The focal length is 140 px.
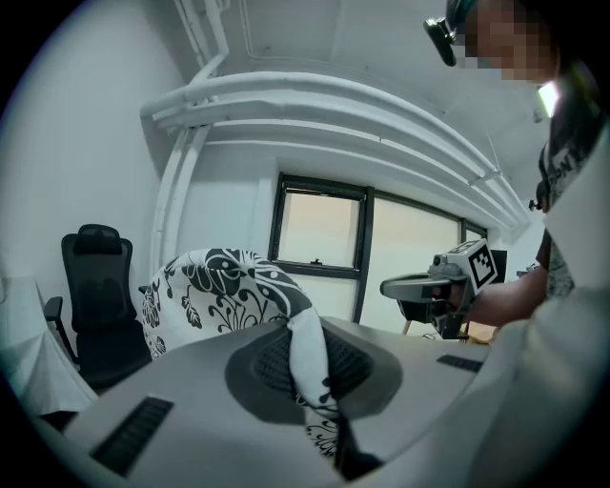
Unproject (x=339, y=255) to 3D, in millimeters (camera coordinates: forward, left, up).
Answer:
(1466, -350, -120)

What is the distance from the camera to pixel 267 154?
1077mm

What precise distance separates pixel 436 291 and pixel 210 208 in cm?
136.4

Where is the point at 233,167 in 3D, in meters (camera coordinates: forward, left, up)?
(1.059, 0.616, 0.653)

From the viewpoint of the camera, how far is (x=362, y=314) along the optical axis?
4.625 ft

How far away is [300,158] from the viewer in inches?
43.13

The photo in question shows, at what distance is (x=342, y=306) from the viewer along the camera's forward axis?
4.714 feet

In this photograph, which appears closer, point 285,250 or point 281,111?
point 281,111

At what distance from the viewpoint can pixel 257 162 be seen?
107.2 centimetres

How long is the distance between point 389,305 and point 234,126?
7.798 feet

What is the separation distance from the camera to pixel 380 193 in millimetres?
1431

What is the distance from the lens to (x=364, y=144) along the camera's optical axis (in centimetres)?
108.0

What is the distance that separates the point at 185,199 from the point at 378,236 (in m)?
1.928

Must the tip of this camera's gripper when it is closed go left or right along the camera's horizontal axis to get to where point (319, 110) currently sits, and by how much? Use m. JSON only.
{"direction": "right", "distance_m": 0.085}

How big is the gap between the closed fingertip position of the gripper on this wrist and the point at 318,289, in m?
1.376

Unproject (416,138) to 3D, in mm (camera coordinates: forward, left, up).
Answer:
(816, -865, 833)

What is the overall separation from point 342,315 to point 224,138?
2.116m

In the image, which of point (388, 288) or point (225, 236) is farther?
point (225, 236)

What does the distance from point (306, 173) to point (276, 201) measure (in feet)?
1.299

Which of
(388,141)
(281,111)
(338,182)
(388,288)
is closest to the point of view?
(388,288)

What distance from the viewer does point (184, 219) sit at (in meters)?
1.020

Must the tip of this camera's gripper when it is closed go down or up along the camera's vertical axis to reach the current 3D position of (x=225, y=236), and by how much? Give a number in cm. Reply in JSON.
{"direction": "up", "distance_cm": 11.2}

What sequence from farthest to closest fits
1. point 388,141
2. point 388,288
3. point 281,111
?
point 388,141
point 281,111
point 388,288

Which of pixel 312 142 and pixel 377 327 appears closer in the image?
pixel 312 142

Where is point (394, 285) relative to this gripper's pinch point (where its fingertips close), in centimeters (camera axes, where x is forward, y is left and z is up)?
(9.5, -13.3, -1.2)

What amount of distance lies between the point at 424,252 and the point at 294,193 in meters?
1.725

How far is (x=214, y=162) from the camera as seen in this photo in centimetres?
104.8
